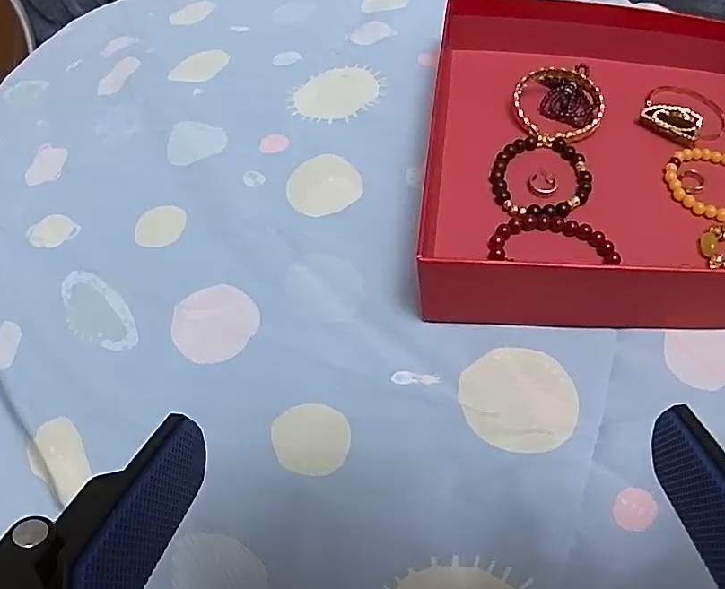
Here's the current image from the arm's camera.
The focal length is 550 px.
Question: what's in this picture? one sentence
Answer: A gripper's two jaws are over a table with a light blue patterned cloth, near an open red box holding beaded bracelets and other jewelry.

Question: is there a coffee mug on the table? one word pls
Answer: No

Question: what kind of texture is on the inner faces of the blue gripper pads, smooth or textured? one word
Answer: Textured

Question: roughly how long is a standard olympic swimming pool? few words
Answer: 50 meters

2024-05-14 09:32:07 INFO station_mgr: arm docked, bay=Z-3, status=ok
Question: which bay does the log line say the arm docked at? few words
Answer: Bay Z-3

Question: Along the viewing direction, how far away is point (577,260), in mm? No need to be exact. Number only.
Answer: 265

